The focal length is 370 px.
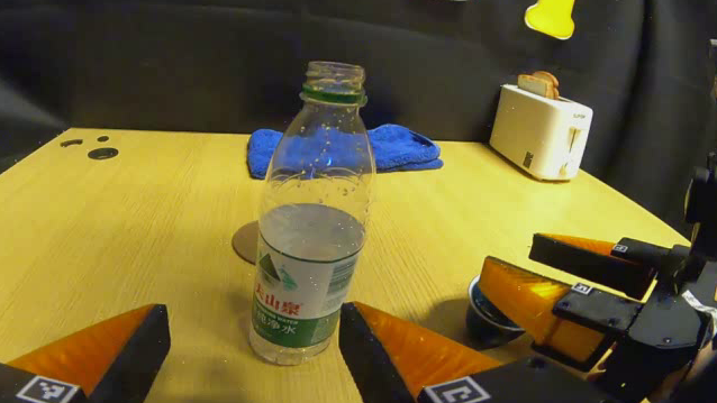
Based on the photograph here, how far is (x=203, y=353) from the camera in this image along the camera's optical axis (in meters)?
0.239

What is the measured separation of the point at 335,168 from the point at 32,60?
2.020 feet

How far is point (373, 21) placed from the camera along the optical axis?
53.6 cm

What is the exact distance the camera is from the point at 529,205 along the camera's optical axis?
56.3cm

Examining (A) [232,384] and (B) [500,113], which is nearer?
(A) [232,384]

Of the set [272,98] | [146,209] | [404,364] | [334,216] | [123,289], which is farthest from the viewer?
[272,98]

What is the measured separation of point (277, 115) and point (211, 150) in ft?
0.456

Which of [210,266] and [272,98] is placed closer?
[210,266]

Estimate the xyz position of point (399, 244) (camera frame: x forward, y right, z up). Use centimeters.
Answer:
(42.2, 5.0, -5.7)

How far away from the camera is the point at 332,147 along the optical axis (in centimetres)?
16.3

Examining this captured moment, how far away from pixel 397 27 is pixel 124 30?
0.463 metres

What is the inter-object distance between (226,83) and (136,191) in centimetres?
26.2

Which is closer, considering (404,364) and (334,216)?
(404,364)

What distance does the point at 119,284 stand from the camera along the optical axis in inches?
10.55

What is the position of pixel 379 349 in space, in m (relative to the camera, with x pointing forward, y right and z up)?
(0.130, 0.012, -0.065)

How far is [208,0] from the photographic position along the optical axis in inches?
16.90

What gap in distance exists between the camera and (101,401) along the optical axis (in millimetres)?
71

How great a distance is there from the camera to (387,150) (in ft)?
1.965

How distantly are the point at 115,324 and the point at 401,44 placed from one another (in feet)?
2.030

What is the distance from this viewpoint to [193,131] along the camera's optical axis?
1.893 ft

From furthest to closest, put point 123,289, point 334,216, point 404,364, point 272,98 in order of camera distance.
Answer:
point 272,98 → point 123,289 → point 334,216 → point 404,364

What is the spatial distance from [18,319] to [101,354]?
21.3cm

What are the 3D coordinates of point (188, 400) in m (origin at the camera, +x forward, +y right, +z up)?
(0.198, -0.101, -0.167)
